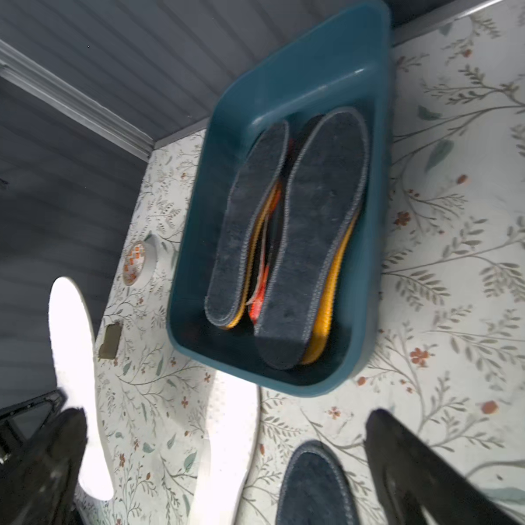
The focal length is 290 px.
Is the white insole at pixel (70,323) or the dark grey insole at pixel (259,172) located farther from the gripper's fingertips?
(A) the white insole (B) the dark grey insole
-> B
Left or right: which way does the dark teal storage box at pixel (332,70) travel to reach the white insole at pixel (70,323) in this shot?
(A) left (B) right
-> A
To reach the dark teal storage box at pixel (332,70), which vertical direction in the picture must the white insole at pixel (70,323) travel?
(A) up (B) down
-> A
